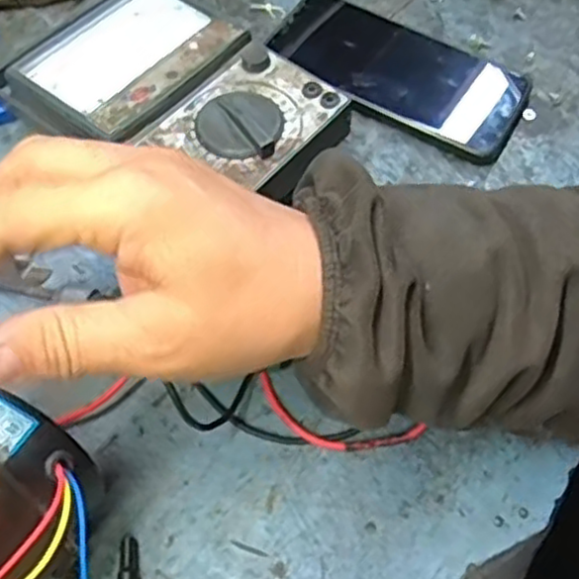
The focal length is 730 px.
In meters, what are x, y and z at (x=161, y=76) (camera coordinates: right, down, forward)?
(-0.071, -0.118, 0.403)

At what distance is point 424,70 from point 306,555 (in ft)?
0.958

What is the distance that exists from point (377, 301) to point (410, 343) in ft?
0.071

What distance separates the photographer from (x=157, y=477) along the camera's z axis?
34.7cm

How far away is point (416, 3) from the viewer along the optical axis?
1.657 feet

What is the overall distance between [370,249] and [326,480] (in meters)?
0.135

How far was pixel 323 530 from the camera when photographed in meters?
0.334

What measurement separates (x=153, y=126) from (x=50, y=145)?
117mm

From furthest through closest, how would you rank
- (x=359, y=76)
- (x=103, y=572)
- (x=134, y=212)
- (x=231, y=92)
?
(x=359, y=76)
(x=231, y=92)
(x=103, y=572)
(x=134, y=212)

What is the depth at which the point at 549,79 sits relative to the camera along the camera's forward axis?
1.524ft

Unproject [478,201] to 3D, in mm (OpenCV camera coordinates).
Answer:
(80, -37, 302)

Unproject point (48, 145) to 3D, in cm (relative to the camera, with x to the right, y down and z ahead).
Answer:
(-9.2, -5.5, 28.2)

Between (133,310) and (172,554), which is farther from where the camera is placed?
(172,554)

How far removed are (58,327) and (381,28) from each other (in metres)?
0.319

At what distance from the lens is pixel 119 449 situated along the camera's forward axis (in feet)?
1.161

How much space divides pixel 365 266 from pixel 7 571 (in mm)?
159

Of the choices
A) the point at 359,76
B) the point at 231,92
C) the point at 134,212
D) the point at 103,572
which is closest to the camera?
the point at 134,212

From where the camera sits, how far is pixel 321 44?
1.482ft

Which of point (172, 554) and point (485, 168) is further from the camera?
point (485, 168)

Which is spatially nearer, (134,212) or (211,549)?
(134,212)

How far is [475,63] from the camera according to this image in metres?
0.459

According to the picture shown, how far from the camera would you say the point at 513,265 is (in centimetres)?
28.1

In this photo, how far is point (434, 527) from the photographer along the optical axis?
0.331 metres
